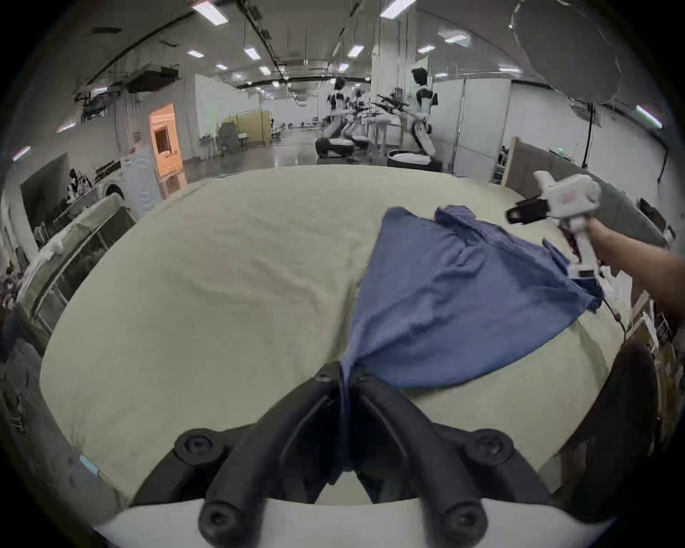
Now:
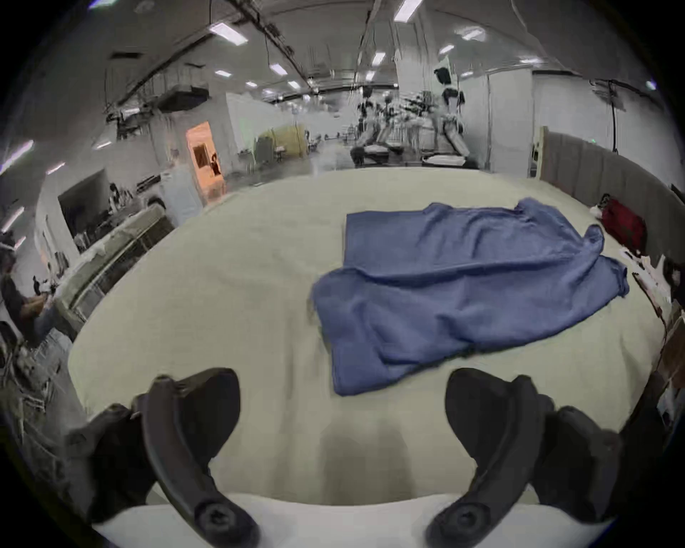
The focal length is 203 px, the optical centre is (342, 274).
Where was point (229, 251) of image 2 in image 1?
[202, 256]
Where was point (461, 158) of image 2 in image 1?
[427, 158]
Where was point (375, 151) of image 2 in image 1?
[340, 144]
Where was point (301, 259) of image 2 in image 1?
[288, 271]
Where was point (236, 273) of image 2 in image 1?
[216, 284]
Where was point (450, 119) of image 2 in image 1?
[421, 119]
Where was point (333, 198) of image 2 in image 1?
[309, 198]
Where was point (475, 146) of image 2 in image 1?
[441, 147]
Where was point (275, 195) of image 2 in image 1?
[245, 190]
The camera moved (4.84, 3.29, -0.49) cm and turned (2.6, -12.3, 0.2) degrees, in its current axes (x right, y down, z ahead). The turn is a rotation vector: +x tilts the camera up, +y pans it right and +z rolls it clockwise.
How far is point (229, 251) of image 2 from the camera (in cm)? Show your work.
Match in image 1: (202, 256)
Lens distortion: too large to triangulate
Depth by eye ~ 38.7 cm
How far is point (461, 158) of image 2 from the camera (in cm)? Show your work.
Match in image 1: (427, 158)
Lens distortion: too large to triangulate
Depth by eye ~ 193.3 cm
